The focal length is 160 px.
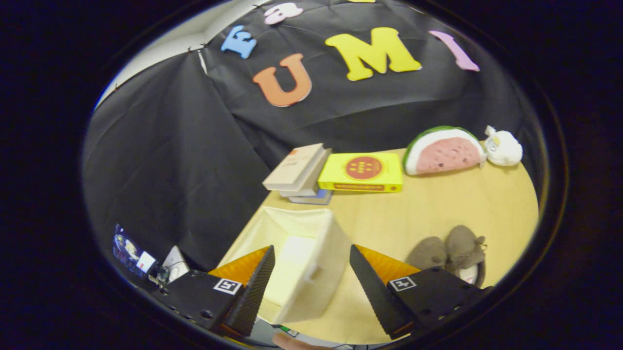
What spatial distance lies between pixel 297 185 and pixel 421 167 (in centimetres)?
41.7

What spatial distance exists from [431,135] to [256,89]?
0.995 metres

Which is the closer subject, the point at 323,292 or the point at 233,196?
the point at 323,292

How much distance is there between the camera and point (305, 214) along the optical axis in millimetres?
293

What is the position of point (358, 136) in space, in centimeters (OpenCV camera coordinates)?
(21.9, -24.0, 75.6)

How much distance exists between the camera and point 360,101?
641 millimetres

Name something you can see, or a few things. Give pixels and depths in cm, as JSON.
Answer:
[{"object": "yellow book", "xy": [362, 171], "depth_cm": 49.2}, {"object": "watermelon-slice cushion", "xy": [440, 151], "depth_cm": 35.4}]

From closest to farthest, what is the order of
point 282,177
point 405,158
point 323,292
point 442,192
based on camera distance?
1. point 323,292
2. point 442,192
3. point 405,158
4. point 282,177

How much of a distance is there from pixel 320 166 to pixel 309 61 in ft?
2.095

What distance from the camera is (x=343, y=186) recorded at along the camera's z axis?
19.34 inches

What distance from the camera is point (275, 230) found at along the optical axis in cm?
39.2

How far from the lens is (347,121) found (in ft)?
2.403

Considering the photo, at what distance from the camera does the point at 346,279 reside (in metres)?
0.271

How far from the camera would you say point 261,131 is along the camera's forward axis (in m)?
0.971

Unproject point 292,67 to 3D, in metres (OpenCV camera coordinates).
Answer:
(-0.127, -0.689, 0.644)

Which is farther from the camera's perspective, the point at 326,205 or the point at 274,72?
the point at 274,72

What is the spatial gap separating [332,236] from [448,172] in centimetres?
45.3

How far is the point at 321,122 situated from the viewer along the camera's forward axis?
2.602 ft
